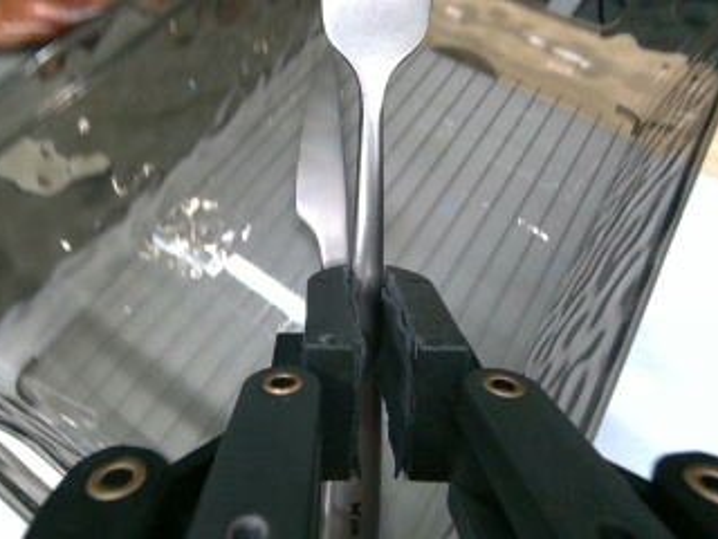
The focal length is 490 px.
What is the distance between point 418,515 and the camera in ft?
0.518

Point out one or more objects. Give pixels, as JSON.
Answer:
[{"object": "silver metal utensil", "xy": [369, 135]}]

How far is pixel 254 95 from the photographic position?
0.704 feet

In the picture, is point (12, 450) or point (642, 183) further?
point (642, 183)

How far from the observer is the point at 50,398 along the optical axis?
0.161 meters

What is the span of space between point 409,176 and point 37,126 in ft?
0.467

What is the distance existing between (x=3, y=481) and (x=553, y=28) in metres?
0.262

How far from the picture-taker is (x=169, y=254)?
7.44 inches

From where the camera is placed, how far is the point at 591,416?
10.4 cm

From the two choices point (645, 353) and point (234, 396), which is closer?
point (234, 396)

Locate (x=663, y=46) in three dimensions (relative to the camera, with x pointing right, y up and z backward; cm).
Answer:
(13.1, 9.7, -22.2)

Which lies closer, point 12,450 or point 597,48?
point 12,450

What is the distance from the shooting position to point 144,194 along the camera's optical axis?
0.196 meters

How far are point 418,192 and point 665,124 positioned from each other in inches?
3.71

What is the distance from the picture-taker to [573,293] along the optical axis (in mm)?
177

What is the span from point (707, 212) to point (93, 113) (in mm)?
244

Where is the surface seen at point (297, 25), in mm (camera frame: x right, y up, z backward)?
(-28, 110, -217)

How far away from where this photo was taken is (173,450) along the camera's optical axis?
0.517 feet
